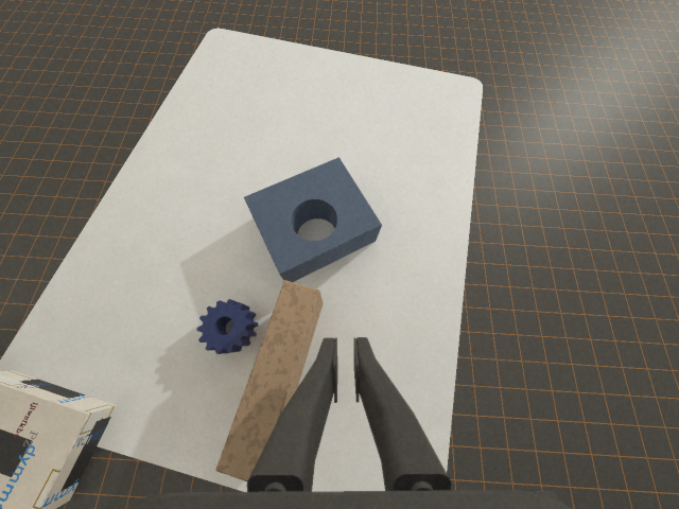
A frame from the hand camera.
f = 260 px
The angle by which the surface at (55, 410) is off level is 0°.
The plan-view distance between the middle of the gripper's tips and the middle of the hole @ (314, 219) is 10.2 cm.
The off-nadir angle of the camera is 19°.
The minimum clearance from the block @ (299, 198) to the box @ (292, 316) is 1.2 cm.
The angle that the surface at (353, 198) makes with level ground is 0°.
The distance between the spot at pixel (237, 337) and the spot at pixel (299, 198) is 11.7 cm.
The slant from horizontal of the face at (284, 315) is 0°.
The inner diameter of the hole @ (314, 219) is 3.7 cm.
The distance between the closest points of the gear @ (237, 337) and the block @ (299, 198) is 3.5 cm.
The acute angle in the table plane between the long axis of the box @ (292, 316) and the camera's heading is 13°.
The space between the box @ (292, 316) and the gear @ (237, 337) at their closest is 2.1 cm.
